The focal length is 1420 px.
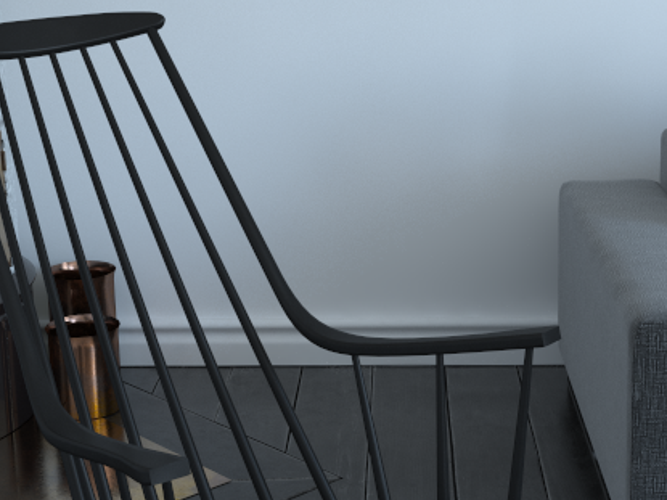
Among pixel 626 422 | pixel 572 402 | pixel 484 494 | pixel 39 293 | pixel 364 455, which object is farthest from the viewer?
pixel 39 293

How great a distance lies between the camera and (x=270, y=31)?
3.33 m

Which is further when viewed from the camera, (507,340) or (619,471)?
(619,471)

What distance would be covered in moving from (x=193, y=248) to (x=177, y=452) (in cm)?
63

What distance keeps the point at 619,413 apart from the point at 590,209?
2.15 ft

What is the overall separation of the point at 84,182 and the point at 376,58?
777 mm

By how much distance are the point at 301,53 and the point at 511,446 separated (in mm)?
1030

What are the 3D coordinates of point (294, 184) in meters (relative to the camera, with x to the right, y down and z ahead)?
(-0.09, -0.16, 3.42)

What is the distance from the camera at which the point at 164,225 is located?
11.4 feet

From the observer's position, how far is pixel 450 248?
345 cm

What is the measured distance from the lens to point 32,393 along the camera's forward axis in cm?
167

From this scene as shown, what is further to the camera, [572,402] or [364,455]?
[572,402]

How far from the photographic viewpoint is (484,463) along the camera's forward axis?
2.93m

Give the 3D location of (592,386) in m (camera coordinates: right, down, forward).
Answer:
(0.49, 0.26, 2.75)

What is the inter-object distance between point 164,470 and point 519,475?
563 mm

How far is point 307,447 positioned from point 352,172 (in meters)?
1.54

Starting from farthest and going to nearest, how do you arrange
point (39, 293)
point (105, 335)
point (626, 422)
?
1. point (39, 293)
2. point (626, 422)
3. point (105, 335)

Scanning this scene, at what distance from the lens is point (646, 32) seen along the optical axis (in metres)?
3.29

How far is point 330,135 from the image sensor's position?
3.39m

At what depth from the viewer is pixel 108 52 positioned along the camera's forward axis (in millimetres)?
3356

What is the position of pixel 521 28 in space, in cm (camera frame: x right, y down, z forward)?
(43, -52, 330)

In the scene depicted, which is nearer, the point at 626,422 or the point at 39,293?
the point at 626,422

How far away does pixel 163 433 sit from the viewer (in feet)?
10.2
